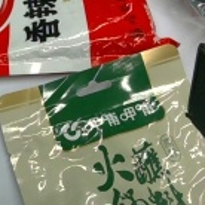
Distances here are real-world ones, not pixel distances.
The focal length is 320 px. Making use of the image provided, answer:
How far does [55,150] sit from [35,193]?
28 millimetres

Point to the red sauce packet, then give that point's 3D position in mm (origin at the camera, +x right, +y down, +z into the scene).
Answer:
(8, 6), at (-75, -76, 245)

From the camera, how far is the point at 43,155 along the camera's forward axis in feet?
0.64

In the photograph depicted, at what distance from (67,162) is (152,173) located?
0.05 m

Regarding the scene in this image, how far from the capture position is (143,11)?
0.24 meters

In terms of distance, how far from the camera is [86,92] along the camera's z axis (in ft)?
0.70

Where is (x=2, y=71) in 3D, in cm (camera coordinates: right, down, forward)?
(-6.9, -2.1, 21.6)

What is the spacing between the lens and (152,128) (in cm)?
21.4

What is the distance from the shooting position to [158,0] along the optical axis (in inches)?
11.09

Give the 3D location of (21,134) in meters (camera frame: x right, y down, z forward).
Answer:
(-0.051, 0.020, 0.198)

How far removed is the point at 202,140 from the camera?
0.22 metres

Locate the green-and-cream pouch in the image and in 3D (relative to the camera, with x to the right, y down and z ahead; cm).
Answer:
[128, 162], at (1.5, 3.6, 20.2)

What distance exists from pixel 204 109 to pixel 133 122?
0.348ft

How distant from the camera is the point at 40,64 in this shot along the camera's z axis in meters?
0.22

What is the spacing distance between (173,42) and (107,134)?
0.287 ft

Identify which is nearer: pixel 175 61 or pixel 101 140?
pixel 101 140

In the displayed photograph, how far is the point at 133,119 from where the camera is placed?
21.3 cm

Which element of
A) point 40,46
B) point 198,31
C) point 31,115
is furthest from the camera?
point 198,31

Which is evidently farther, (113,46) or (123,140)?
(113,46)
